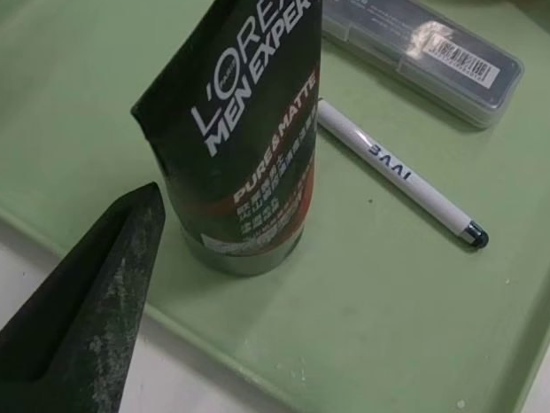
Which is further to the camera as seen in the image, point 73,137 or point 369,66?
point 369,66

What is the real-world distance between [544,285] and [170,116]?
0.18 meters

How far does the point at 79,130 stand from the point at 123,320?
162 mm

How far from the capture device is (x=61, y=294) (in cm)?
9.1

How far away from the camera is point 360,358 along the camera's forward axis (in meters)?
0.21

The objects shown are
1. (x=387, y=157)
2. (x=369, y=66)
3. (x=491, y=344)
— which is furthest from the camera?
(x=369, y=66)

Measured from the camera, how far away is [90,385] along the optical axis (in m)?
0.09

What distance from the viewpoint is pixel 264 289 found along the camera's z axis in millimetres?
218

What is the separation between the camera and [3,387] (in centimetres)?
7.5

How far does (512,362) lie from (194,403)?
120 millimetres

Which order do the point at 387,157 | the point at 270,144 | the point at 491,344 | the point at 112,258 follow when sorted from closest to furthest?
the point at 112,258 < the point at 270,144 < the point at 491,344 < the point at 387,157

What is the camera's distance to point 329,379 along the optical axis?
0.21 metres

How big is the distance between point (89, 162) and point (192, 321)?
78mm

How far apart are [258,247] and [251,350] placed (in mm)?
46

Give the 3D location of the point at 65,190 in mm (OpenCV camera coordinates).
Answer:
(-81, -6, 233)

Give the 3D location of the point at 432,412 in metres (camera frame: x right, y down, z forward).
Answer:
(0.058, 0.075, 0.202)

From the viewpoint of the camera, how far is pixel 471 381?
0.21 m

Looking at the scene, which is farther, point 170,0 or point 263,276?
point 170,0

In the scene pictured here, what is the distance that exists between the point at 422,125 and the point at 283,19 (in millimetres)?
138

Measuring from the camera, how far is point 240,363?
0.678ft

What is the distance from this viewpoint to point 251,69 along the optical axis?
125 mm

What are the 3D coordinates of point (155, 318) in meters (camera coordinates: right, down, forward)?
(-0.042, 0.040, 0.207)
